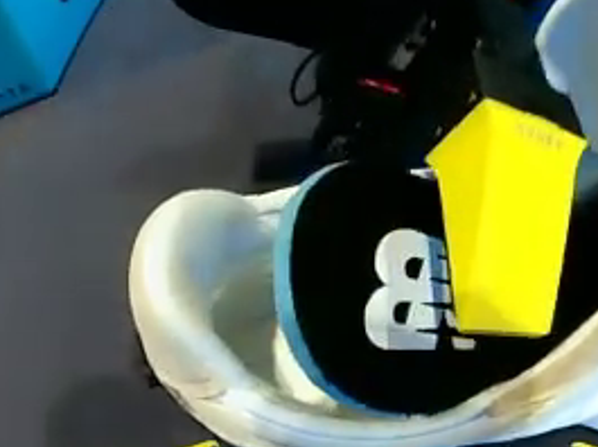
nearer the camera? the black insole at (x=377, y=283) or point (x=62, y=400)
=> The black insole at (x=377, y=283) is the nearer one.
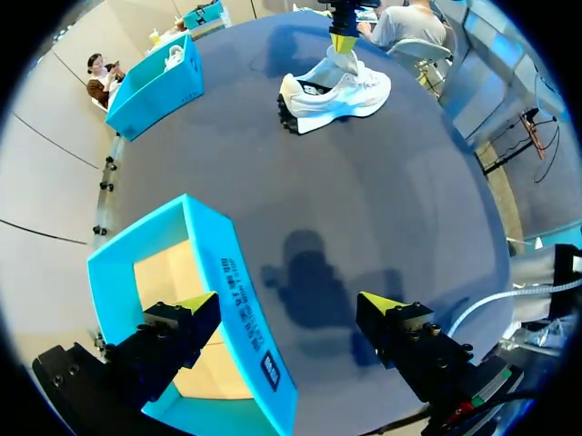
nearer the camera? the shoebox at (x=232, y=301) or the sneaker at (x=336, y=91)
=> The shoebox is the nearer one.
